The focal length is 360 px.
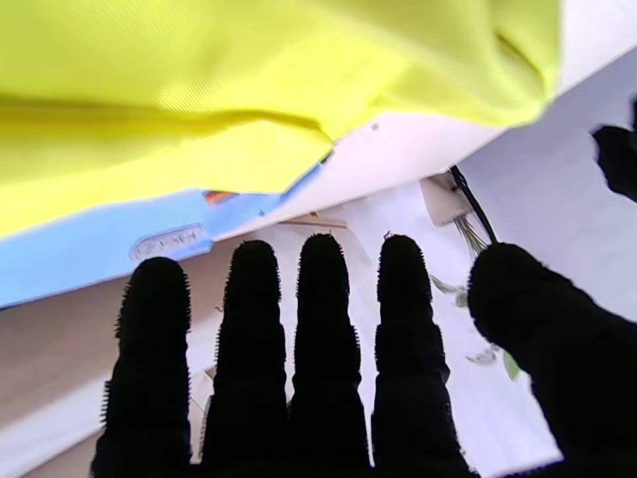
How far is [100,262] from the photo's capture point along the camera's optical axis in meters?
0.247

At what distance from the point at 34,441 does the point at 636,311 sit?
45.67 inches

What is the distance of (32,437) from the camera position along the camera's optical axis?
427mm

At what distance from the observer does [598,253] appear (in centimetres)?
85.0

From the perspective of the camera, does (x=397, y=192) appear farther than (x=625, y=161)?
Yes

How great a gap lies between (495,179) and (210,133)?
39.08 inches

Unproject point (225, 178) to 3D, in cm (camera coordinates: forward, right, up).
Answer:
(20.9, -5.2, 3.4)

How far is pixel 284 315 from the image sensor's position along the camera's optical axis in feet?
2.016

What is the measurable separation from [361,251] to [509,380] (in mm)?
466

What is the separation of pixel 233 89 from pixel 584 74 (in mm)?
822

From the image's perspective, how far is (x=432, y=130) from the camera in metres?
0.535

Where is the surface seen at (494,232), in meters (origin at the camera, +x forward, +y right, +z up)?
(1.001, 0.503, 0.018)

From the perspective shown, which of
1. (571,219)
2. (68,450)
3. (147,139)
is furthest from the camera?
(571,219)

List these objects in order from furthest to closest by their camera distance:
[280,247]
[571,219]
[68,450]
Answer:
[571,219] > [280,247] > [68,450]

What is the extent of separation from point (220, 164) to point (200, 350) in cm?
40.7

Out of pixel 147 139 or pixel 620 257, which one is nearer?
pixel 147 139

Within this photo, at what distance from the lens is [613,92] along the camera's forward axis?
770 millimetres

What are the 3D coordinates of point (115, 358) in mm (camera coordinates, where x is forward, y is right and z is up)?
(484, -259, -154)

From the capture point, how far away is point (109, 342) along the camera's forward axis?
19.30 inches

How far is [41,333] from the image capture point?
46.9 centimetres

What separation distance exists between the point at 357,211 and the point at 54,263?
0.693 m

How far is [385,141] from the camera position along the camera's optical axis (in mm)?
471

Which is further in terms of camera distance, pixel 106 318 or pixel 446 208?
pixel 446 208
